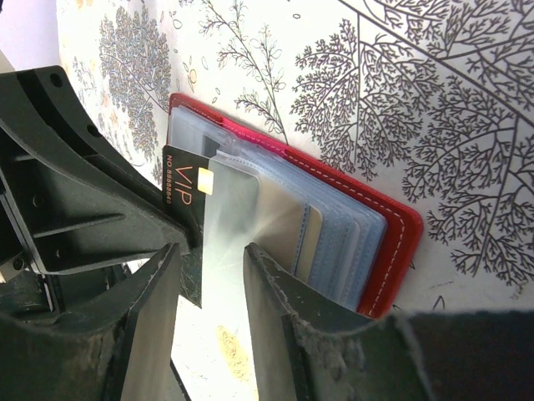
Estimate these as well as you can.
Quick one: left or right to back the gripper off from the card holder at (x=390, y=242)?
left
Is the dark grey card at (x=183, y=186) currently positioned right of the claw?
No
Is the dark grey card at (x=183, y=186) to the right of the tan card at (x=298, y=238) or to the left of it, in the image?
left
